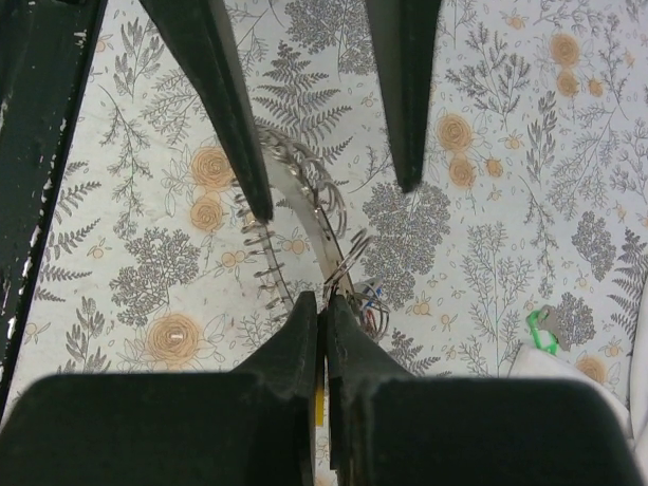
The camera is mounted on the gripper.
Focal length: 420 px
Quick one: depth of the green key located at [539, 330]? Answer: 41.2cm
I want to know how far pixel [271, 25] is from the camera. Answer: 38.6cm
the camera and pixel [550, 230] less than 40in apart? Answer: Yes
